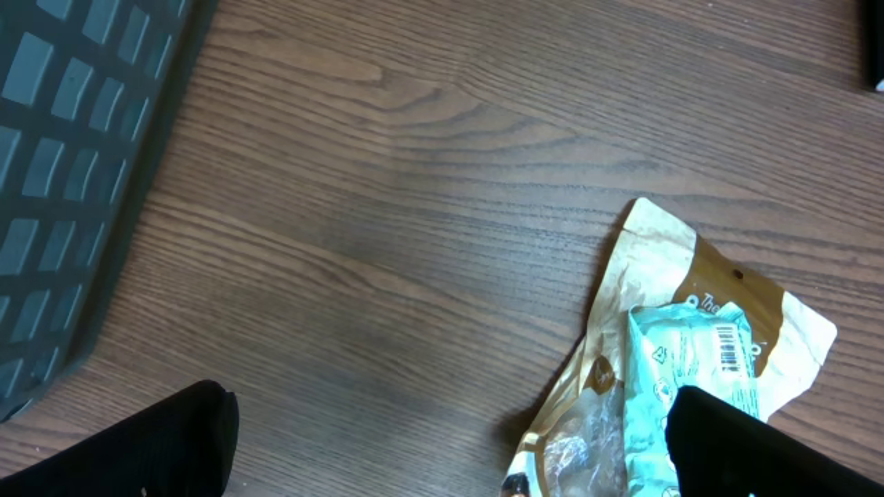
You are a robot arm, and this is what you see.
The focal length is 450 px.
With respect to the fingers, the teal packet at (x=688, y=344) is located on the right.
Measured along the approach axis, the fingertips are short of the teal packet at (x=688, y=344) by 12.1 centimeters.
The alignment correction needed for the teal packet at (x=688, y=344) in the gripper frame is 13.1 centimeters to the right and 7.7 centimeters down.
